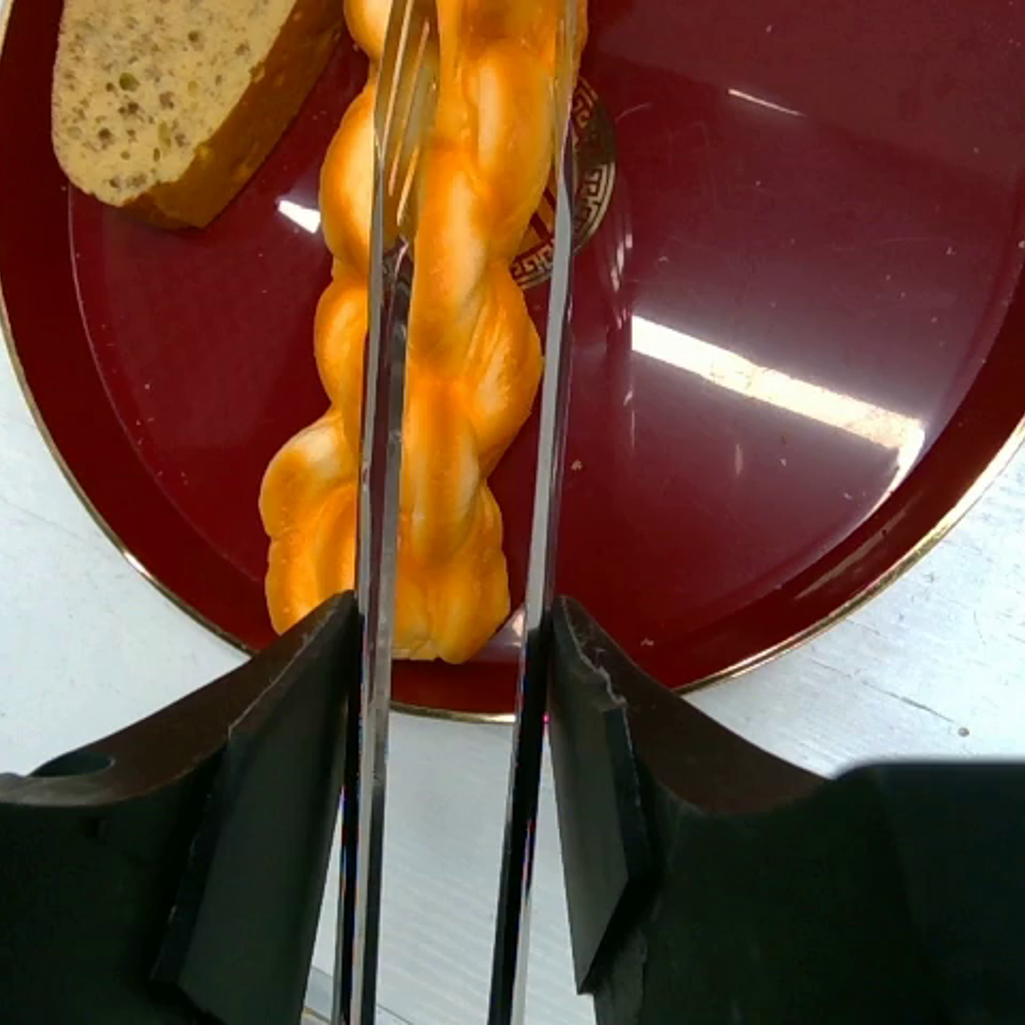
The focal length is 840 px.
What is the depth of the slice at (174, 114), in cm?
24.2
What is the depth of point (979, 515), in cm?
21.5
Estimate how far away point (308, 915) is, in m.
0.110
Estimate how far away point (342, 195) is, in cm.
21.9
